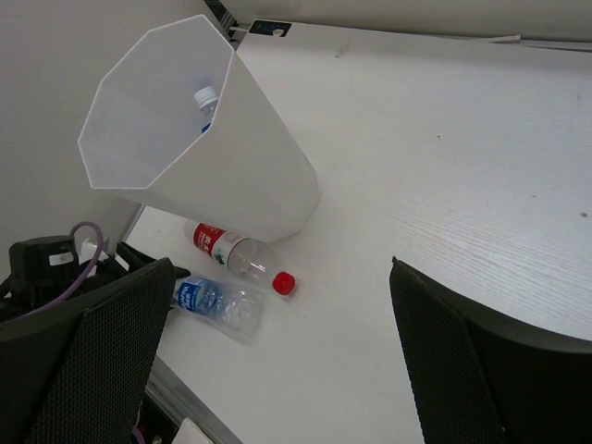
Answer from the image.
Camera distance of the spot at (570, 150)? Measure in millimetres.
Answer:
Maybe 449 mm.
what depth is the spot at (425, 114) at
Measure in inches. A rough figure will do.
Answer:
The camera is 22 in from the spot at (425, 114).
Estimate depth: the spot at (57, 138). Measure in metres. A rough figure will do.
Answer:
0.68 m, roughly.
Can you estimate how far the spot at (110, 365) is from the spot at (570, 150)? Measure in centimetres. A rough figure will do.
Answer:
roughly 55 cm
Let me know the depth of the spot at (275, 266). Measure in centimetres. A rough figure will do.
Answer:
59 cm, roughly.
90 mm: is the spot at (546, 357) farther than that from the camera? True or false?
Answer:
False
